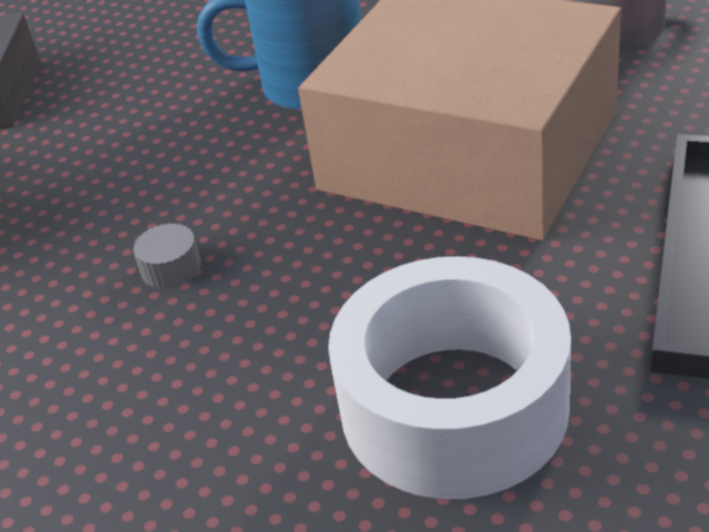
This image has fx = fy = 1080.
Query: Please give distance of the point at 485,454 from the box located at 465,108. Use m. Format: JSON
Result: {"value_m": 0.202}
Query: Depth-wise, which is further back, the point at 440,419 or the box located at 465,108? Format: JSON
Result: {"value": "box located at 465,108"}
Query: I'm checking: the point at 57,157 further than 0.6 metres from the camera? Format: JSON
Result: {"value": true}
